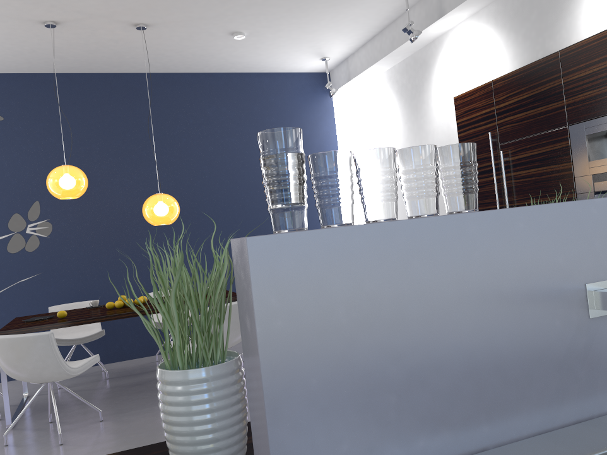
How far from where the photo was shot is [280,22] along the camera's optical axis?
229 inches

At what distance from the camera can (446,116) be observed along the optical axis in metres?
5.94

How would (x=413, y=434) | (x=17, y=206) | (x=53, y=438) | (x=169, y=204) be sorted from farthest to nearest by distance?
(x=17, y=206) → (x=169, y=204) → (x=53, y=438) → (x=413, y=434)

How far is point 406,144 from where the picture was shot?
22.2 ft

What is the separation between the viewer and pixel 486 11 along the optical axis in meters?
5.20

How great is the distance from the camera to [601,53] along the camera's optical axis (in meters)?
4.04

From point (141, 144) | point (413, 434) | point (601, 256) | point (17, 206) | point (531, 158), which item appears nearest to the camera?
point (413, 434)

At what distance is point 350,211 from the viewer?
883mm

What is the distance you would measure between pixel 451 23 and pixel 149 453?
5.32 metres

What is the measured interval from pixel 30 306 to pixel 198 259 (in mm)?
1981

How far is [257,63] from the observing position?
23.4 ft

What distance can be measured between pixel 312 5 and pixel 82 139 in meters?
3.19

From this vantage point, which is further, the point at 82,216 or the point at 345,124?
the point at 345,124

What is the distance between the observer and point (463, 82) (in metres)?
5.62

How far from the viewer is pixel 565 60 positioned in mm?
4341

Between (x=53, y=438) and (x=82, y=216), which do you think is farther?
(x=82, y=216)

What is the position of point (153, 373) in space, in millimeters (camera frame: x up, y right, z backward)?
(-1537, -1586, -5913)

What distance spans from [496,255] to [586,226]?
21cm

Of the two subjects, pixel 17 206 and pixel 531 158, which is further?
pixel 17 206

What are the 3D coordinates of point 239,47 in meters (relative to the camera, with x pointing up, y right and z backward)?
(2.07, -0.74, -6.46)

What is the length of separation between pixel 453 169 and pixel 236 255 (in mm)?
400

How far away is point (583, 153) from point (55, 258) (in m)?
5.61

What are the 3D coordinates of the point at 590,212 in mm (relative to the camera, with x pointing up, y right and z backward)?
(27, 527, -1023)
